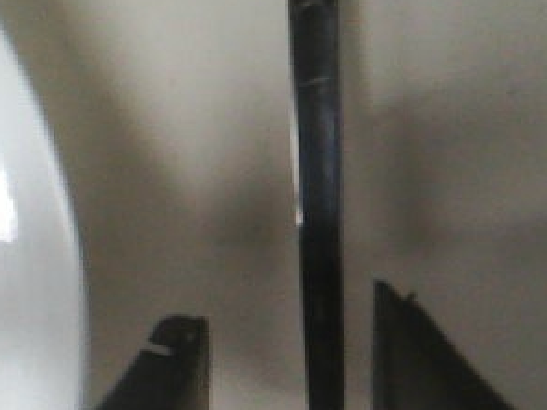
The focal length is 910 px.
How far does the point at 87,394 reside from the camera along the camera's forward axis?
14.3 cm

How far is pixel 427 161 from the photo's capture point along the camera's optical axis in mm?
134

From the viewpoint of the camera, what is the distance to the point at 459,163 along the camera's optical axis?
13.4 centimetres

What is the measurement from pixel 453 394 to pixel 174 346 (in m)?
0.031

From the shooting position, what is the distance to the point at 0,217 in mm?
132

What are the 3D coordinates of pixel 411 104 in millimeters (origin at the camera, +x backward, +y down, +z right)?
(-132, -15, 20)

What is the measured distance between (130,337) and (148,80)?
4.0 cm

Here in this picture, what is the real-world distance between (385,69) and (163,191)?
1.49 inches

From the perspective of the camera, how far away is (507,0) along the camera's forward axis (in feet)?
0.419

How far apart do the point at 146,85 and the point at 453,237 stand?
5.1 cm

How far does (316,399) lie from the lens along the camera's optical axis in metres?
0.143

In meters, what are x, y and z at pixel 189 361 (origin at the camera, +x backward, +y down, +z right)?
(-0.100, 0.017, -0.009)

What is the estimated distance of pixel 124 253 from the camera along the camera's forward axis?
0.460 ft

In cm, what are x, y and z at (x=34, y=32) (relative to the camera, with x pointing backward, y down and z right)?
(-13.3, -2.5, -3.5)

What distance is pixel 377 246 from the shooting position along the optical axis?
0.452 ft

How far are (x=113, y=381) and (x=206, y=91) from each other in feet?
0.157

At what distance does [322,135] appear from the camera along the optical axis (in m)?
0.134

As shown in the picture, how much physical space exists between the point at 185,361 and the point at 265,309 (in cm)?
4.1
